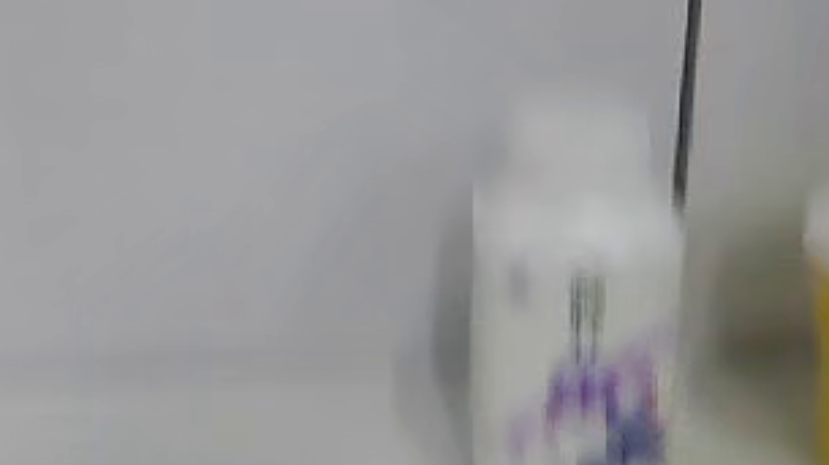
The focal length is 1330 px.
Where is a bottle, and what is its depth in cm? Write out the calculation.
Pixel: (577, 229)
Edge pixels: (474, 304), (678, 304)
Span in pixels = 678 - 474 = 204 px
Real span ≈ 5.6 cm
Distance from the camera = focal length · real span / span in pixels = 1330 · 5.6 / 204 = 36.5 cm
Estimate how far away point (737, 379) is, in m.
0.48
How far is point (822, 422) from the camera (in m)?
0.41
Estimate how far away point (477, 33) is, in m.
0.43
